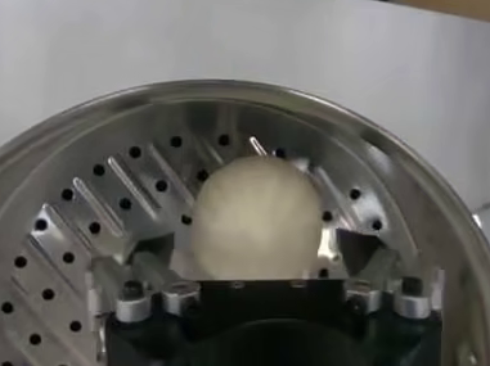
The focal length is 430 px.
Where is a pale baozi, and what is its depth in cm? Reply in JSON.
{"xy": [255, 217], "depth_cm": 20.9}
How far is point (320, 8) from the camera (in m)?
0.407
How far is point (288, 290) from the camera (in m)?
0.158
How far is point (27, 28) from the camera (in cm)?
37.3
